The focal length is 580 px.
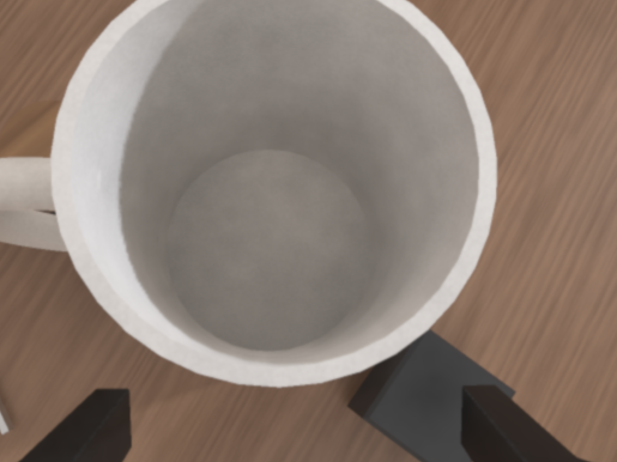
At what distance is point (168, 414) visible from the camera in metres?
0.18

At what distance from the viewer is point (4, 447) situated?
176mm

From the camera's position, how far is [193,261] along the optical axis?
0.614 feet

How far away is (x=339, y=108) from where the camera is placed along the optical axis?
0.490 feet

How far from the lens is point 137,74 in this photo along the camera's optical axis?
0.11 metres

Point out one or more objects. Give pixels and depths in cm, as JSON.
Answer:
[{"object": "mug", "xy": [258, 172], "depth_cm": 19.4}, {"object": "cube", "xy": [423, 401], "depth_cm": 15.8}]

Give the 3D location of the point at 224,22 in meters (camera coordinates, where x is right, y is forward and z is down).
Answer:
(-0.017, 0.114, -0.041)

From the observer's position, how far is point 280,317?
0.611ft

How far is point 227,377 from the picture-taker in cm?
8.8

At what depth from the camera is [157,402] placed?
182 mm

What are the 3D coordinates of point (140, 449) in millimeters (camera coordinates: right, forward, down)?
(-53, 179, 69)
